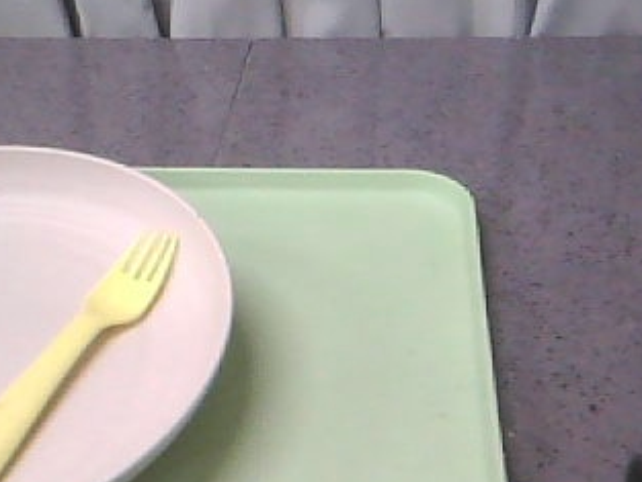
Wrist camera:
| line length the surface at (152, 390) to the surface at (536, 378) (cm) | 16.2 |
| the surface at (218, 216) to the surface at (152, 390) depth separation (cm) | 11.0 |
| the surface at (602, 232) observed depth (cm) | 51.7 |
| more distant: the surface at (407, 241) or the surface at (536, 378) | surface at (407, 241) |
